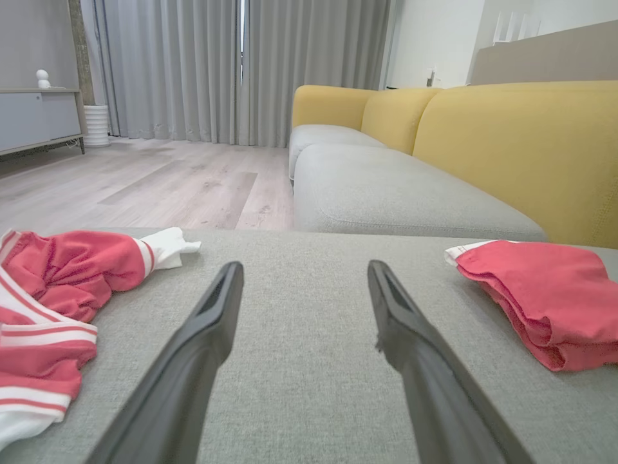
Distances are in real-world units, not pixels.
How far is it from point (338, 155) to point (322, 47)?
106.05 inches

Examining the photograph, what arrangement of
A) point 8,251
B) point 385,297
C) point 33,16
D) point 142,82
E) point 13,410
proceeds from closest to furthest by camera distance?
point 385,297 < point 13,410 < point 8,251 < point 33,16 < point 142,82

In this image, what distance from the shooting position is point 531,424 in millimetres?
201

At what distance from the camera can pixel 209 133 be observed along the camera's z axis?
3574 millimetres

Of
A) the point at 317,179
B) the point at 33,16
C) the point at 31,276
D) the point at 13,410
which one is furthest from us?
the point at 33,16

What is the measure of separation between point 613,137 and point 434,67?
5.905 ft

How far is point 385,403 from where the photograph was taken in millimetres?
207

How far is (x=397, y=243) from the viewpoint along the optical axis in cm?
45.6

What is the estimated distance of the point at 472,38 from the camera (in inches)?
68.30

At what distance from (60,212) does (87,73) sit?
198.2 centimetres

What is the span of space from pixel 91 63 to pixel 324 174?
3498mm

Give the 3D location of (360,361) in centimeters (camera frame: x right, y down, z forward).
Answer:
(4.0, 9.9, 23.7)

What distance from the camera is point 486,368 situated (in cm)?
23.8

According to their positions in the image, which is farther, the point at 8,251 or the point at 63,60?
the point at 63,60

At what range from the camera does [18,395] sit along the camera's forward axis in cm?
17.0

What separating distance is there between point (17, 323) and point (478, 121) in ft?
4.290

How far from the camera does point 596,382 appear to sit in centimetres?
23.5

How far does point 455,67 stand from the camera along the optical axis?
74.77 inches

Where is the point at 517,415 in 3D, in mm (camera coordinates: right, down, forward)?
(143, 125, 207)

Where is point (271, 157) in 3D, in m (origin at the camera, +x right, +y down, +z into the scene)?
(-0.360, -0.721, 3.088)

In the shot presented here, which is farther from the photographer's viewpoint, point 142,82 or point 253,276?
point 142,82

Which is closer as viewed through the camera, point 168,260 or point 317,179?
point 168,260

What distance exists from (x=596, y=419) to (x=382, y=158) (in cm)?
109.6
